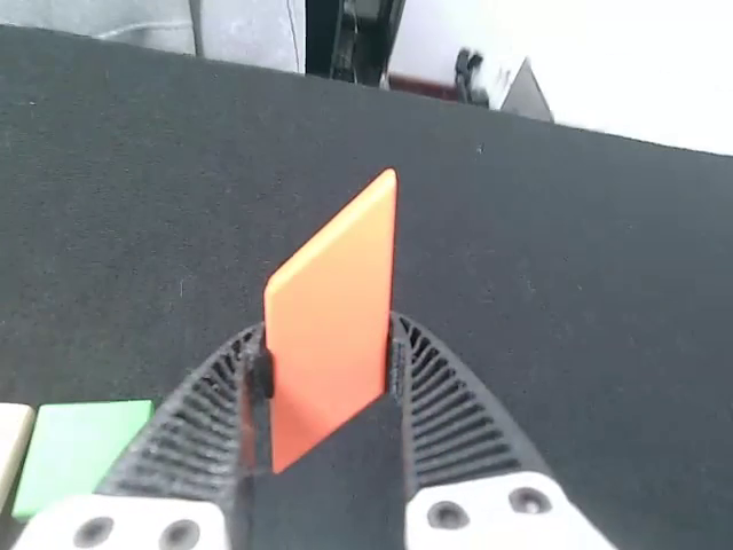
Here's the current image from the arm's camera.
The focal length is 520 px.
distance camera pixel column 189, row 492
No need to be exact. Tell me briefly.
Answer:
It's roughly 0.08 m from the lens.
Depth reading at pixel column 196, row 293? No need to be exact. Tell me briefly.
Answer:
The depth is 0.23 m.
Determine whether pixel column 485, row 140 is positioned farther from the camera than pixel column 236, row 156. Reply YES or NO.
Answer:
YES
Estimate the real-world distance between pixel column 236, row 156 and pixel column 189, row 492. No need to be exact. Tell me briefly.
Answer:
roughly 0.25 m
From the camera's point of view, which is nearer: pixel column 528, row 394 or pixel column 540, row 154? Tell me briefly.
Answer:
It looks like pixel column 528, row 394 is nearer.
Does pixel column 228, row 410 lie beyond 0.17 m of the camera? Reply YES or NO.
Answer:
NO
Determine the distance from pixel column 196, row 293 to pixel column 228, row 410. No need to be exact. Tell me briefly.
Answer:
Straight line: 0.15 m.
